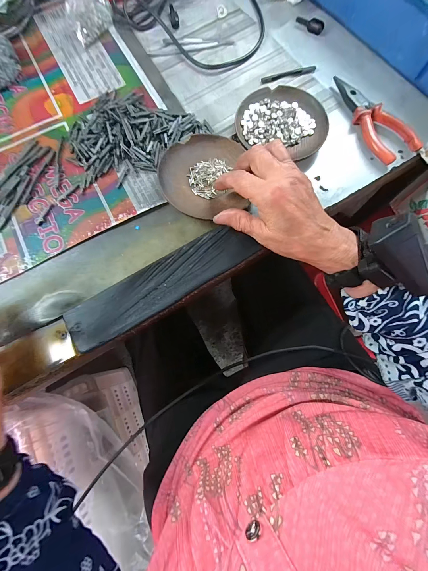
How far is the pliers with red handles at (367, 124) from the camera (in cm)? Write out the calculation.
Edges: (333, 76), (417, 153)
Actual size ~ 14.7 cm
Size in pixels = sqrt((417 - 333)**2 + (153 - 76)**2) = 114 px
Focal length ~ 240 px
Depth = focal length * actual size / size in pixels = 240 * 14.7 / 114 = 30.9 cm
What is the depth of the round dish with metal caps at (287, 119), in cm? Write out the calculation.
Edges: (234, 123), (329, 123)
Actual size ~ 12.2 cm
Size in pixels = 329 - 234 = 95 px
Depth = focal length * actual size / size in pixels = 240 * 12.2 / 95 = 30.8 cm
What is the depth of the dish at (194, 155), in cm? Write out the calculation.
Edges: (165, 199), (246, 199)
Actual size ~ 9.4 cm
Size in pixels = 246 - 165 = 81 px
Depth = focal length * actual size / size in pixels = 240 * 9.4 / 81 = 27.9 cm
